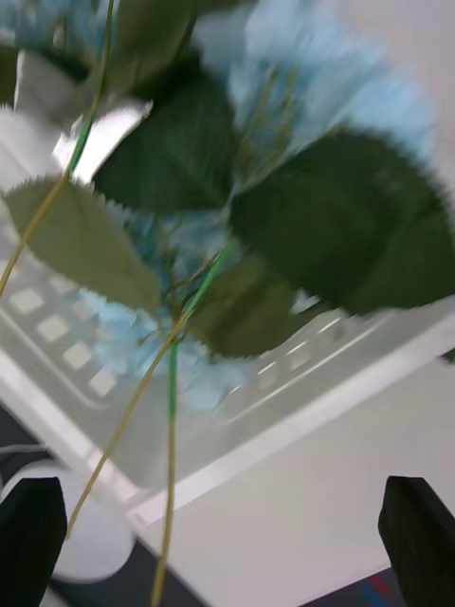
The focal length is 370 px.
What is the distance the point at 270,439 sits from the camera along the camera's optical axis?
19.4cm

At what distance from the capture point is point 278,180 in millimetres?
176

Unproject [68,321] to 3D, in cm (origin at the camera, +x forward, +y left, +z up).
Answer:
(26.6, 11.2, -1.2)

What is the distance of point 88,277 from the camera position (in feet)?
0.759

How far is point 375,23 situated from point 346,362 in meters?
0.216

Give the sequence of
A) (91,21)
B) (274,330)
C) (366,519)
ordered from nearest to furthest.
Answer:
(91,21), (274,330), (366,519)

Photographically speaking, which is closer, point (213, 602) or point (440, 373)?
point (440, 373)

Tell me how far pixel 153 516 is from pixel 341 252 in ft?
0.617

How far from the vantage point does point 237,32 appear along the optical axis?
0.586 feet

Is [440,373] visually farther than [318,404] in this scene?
Yes

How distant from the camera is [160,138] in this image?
20.1 cm

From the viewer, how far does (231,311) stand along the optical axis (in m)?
0.267

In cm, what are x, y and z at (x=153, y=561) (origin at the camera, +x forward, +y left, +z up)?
(40.8, 8.0, -28.6)

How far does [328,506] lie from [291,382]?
20.8 cm

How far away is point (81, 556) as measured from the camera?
425 mm

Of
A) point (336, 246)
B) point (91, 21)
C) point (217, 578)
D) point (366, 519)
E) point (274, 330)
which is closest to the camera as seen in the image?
point (336, 246)

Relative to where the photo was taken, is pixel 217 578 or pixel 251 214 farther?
pixel 217 578

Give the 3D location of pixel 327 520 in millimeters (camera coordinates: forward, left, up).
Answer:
(352, -98, -207)

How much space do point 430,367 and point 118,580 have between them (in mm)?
417

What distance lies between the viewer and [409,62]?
0.237 meters

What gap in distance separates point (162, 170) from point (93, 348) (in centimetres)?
13.9

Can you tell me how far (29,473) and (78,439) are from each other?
0.739 ft

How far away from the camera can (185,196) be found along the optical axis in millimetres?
201
